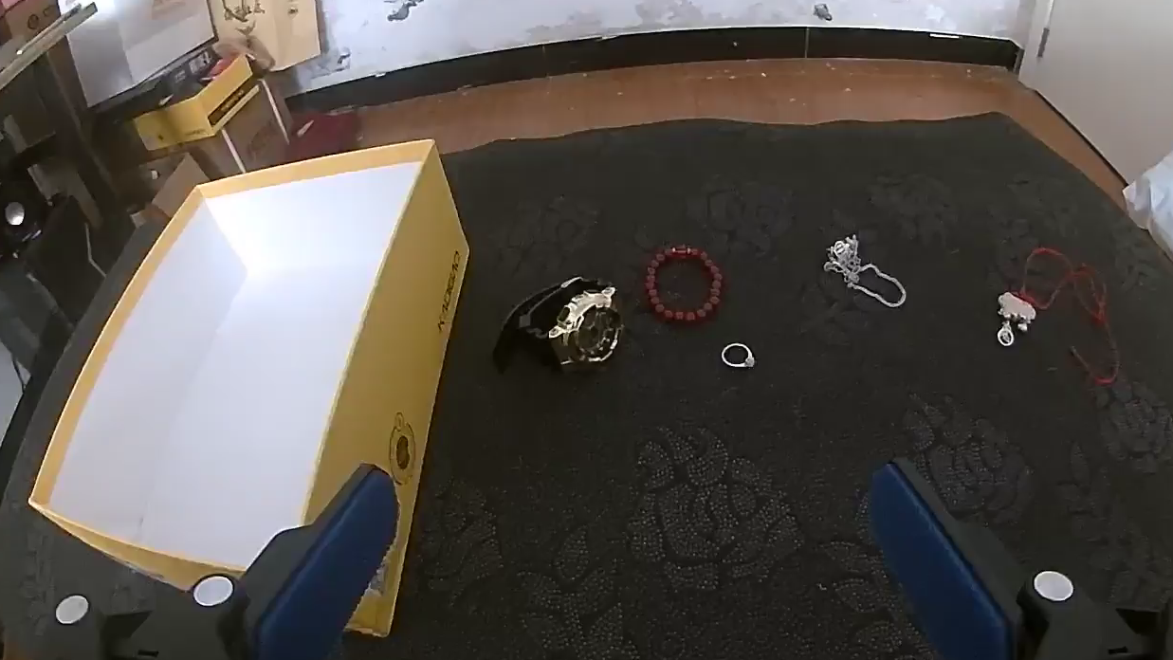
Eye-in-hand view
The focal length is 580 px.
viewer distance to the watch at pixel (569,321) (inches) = 14
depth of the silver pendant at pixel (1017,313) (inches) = 15
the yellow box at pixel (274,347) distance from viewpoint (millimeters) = 406
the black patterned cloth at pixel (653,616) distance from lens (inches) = 11
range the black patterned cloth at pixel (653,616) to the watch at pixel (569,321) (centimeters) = 18
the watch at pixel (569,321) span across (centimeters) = 8
